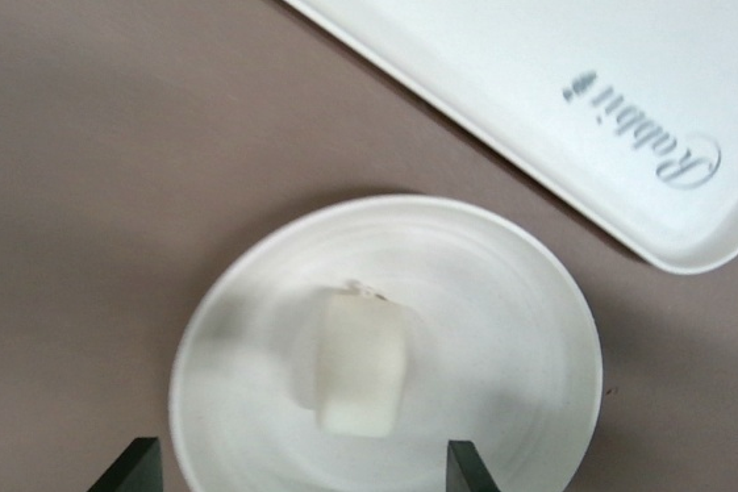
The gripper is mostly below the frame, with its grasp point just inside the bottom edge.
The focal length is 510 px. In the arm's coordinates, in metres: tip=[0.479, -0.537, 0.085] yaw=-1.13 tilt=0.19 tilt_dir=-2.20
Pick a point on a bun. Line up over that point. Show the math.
Bun: at (361, 376)
Going straight down, the gripper lands at: (297, 361)
Gap right in the image ≈ 0.028 m
Gap up in the image ≈ 0.001 m
Image right, in the arm's axes = (cos(yaw), sin(yaw)) = (cos(-1.13), sin(-1.13)) = (0.427, -0.904)
Image up, in the arm's axes = (-sin(yaw), cos(yaw)) = (0.904, 0.427)
Move = gap right * image right + gap up * image up = 0.028 * (0.427, -0.904) + 0.001 * (0.904, 0.427) = (0.013, -0.025) m
New position = tip + move = (0.479, -0.537) + (0.013, -0.025) = (0.492, -0.562) m
Distance to move = sqrt(0.013^2 + (-0.025)^2) = 0.028 m
Lined up already (within 0.02 m)? 0.028 >= 0.02, so no
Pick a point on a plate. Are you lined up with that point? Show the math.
Plate: at (503, 354)
Going straight down, the gripper lands at: (297, 361)
Gap right in the image ≈ 0.103 m
Gap up in the image ≈ -0.001 m
Image right, in the arm's axes = (cos(yaw), sin(yaw)) = (cos(-1.13), sin(-1.13)) = (0.427, -0.904)
Image up, in the arm's axes = (-sin(yaw), cos(yaw)) = (0.904, 0.427)
Move = gap right * image right + gap up * image up = 0.103 * (0.427, -0.904) + (-0.001) * (0.904, 0.427) = (0.043, -0.094) m
New position = tip + move = (0.479, -0.537) + (0.043, -0.094) = (0.522, -0.631) m
Distance to move = sqrt(0.043^2 + (-0.094)^2) = 0.103 m
Lined up (within 0.02 m)? 0.103 >= 0.02, so no
